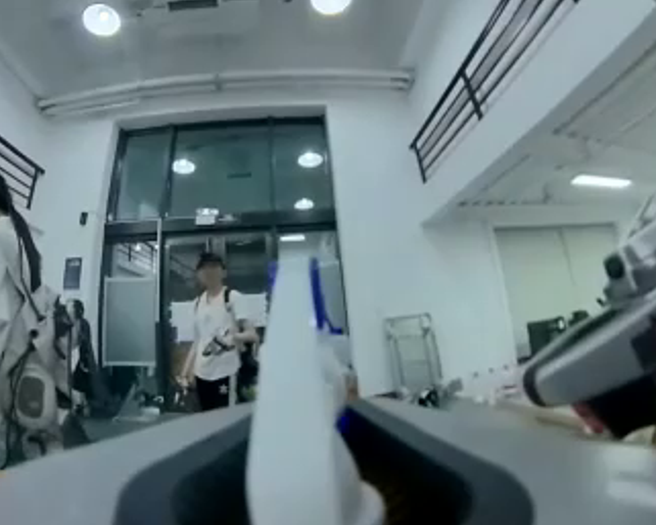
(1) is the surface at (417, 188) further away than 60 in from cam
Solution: Yes
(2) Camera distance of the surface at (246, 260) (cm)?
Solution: About 327.2 cm
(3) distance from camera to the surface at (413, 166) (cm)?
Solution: About 356.6 cm
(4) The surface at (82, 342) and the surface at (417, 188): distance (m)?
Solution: About 3.919 m
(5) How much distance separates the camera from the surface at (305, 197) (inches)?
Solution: About 137.8 in
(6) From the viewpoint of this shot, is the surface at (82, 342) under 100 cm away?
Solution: No
